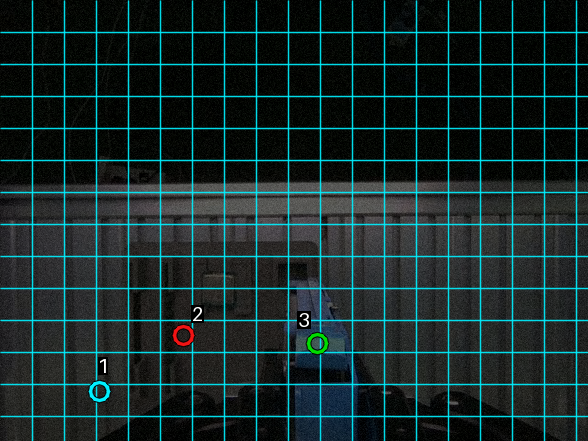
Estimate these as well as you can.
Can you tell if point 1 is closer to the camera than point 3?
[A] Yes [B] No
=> [B] No
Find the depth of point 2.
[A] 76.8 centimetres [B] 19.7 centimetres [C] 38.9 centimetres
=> [C] 38.9 centimetres
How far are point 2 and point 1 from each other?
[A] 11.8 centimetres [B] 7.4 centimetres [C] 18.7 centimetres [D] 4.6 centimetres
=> [A] 11.8 centimetres
